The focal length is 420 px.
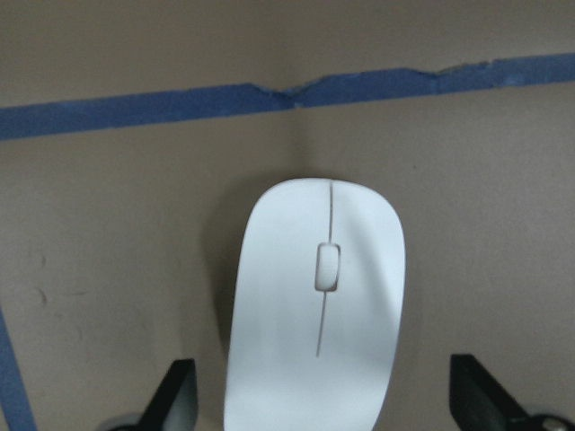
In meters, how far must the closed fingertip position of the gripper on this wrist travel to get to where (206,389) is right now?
0.05

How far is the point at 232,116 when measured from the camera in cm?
14.0

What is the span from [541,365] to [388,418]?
0.07 m

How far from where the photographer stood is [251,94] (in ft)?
0.46

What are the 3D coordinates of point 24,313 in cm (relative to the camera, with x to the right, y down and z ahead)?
(-9.7, 3.6, 14.9)

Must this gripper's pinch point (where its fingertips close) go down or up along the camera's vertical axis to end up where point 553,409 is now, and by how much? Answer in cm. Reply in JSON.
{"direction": "down", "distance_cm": 3.0}

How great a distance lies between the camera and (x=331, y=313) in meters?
0.14

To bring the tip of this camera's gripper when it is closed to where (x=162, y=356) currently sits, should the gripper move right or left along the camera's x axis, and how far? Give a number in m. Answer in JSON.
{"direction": "left", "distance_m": 0.061}

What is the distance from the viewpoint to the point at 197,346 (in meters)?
0.16

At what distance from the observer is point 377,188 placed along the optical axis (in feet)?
0.50

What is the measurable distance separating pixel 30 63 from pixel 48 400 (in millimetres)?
123

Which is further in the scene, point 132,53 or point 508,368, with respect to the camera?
point 508,368

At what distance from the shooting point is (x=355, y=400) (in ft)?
0.48

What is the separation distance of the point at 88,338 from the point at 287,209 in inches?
3.59

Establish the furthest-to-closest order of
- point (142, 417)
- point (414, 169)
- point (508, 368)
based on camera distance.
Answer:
1. point (508, 368)
2. point (414, 169)
3. point (142, 417)

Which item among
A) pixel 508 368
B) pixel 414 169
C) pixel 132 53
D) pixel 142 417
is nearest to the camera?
pixel 142 417

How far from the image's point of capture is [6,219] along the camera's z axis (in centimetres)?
14.0

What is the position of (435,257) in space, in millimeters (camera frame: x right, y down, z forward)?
(56, 17, 162)

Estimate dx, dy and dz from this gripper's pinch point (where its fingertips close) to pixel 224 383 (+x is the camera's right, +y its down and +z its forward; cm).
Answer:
(-3.8, 0.8, 0.6)

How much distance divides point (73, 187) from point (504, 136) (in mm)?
154

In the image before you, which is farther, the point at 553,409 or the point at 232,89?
the point at 553,409

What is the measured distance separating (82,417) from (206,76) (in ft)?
0.45

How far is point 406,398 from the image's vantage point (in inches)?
6.97

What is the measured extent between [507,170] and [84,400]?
0.606 feet

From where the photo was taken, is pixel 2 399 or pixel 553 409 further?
pixel 553 409

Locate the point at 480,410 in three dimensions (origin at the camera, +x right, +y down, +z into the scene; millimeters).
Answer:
(56, 59, 123)

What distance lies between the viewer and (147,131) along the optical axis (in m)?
0.14
